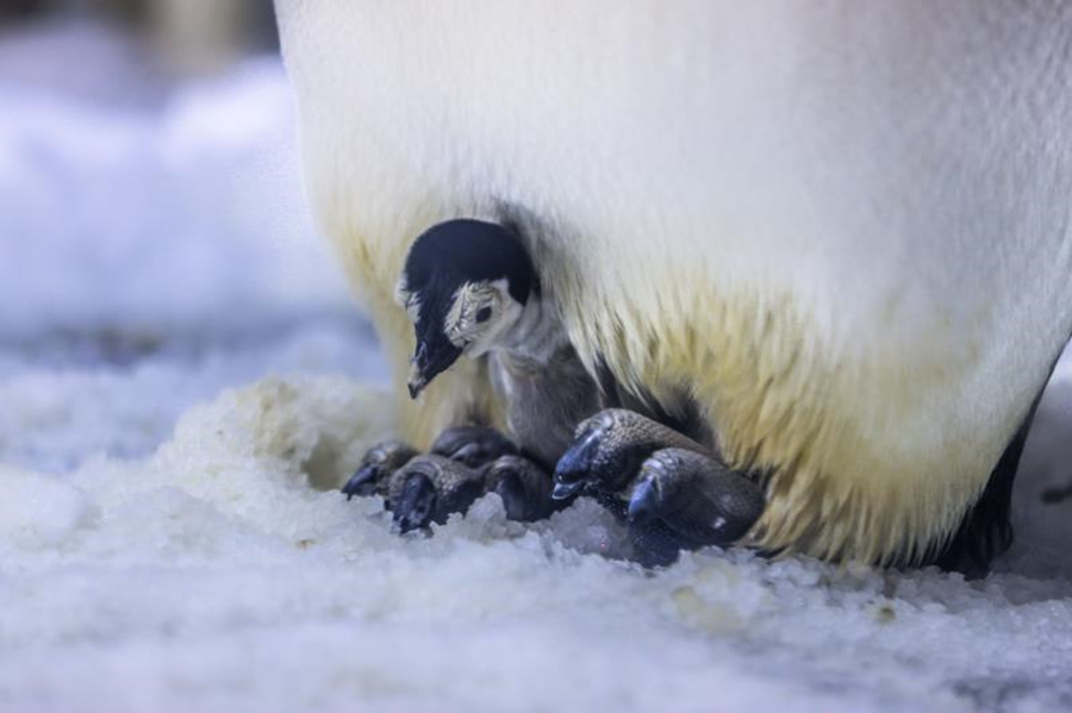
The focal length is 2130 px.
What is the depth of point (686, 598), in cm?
81.0
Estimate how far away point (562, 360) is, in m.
0.975
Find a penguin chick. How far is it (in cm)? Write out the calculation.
Pixel: (498, 326)
Endpoints: (427, 231), (572, 438)
Apparent size = √((572 − 427)² + (438 − 231)²) = 253 px
Actual size ≈ 11.0 cm
Depth = focal length × actual size ÷ apparent size = 2130 × 11.0 ÷ 253 = 92.6 cm
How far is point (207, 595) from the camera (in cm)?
77.5
